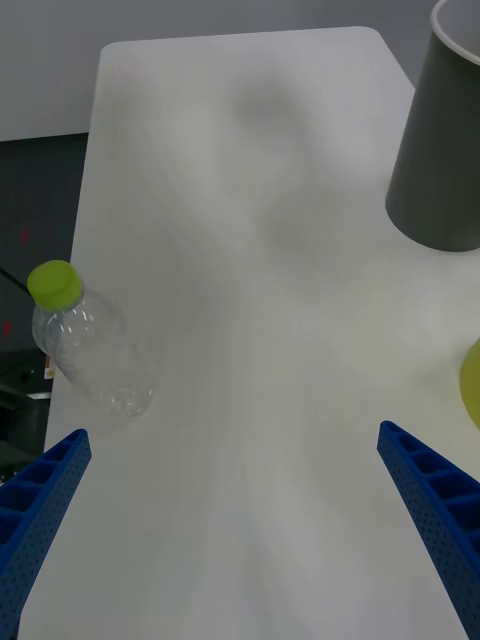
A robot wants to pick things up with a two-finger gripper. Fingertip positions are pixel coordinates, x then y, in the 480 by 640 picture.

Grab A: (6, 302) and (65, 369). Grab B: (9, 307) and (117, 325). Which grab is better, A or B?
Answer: B

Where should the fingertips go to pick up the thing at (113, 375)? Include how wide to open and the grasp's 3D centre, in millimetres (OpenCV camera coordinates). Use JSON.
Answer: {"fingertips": [[8, 301], [129, 299]], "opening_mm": 86, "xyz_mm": [-118, -16, 277]}

